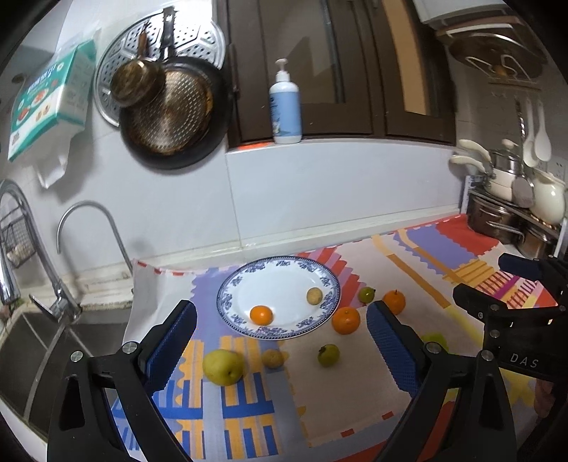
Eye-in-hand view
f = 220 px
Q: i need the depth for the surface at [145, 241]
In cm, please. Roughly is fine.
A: 41 cm
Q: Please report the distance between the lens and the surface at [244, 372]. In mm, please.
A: 242 mm
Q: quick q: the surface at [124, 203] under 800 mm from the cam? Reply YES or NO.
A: YES
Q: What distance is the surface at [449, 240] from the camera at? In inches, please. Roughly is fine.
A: 18 in
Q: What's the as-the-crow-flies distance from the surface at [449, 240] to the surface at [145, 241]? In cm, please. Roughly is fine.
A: 76 cm
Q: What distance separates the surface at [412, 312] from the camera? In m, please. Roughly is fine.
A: 0.29 m
